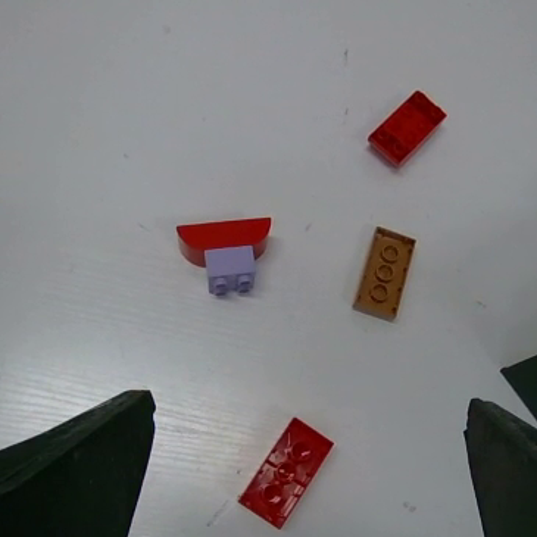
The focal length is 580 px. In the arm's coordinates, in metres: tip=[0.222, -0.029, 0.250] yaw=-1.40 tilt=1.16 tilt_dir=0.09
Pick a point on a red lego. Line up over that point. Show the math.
Red lego: at (289, 470)
Going straight down, the gripper lands at: (247, 465)
Offset right in the image: about 0.026 m
Offset up in the image: about -0.002 m
Image right, in the arm's axes = (cos(yaw), sin(yaw)) = (cos(-1.40), sin(-1.40)) = (0.170, -0.985)
Image up, in the arm's axes = (-sin(yaw), cos(yaw)) = (0.985, 0.170)
Move = offset right * image right + offset up * image up = 0.026 * (0.170, -0.985) + (-0.002) * (0.985, 0.170) = (0.002, -0.026) m
Target = tip + move = (0.222, -0.029) + (0.002, -0.026) = (0.224, -0.055) m
Length of the move = sqrt(0.002^2 + (-0.026)^2) = 0.026 m
Lined up to begin with (within 0.02 m)? 0.026 >= 0.02, so no
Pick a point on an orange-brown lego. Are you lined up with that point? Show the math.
Orange-brown lego: at (390, 253)
Going straight down, the gripper lands at: (247, 465)
Offset right in the image: about 0.097 m
Offset up in the image: about 0.155 m
Image right, in the arm's axes = (cos(yaw), sin(yaw)) = (cos(-1.40), sin(-1.40)) = (0.170, -0.985)
Image up, in the arm's axes = (-sin(yaw), cos(yaw)) = (0.985, 0.170)
Move = offset right * image right + offset up * image up = 0.097 * (0.170, -0.985) + 0.155 * (0.985, 0.170) = (0.169, -0.069) m
Target = tip + move = (0.222, -0.029) + (0.169, -0.069) = (0.391, -0.098) m
Length of the move = sqrt(0.169^2 + (-0.069)^2) = 0.183 m
Lined up (within 0.02 m)? 0.183 >= 0.02, so no
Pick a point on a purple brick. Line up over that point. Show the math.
Purple brick: at (230, 265)
Going straight down, the gripper lands at: (247, 465)
Offset right in the image: about -0.019 m
Offset up in the image: about 0.126 m
Image right, in the arm's axes = (cos(yaw), sin(yaw)) = (cos(-1.40), sin(-1.40)) = (0.170, -0.985)
Image up, in the arm's axes = (-sin(yaw), cos(yaw)) = (0.985, 0.170)
Move = offset right * image right + offset up * image up = -0.019 * (0.170, -0.985) + 0.126 * (0.985, 0.170) = (0.121, 0.040) m
Target = tip + move = (0.222, -0.029) + (0.121, 0.040) = (0.343, 0.011) m
Length of the move = sqrt(0.121^2 + 0.040^2) = 0.127 m
Lined up to begin with (within 0.02 m)? 0.127 >= 0.02, so no
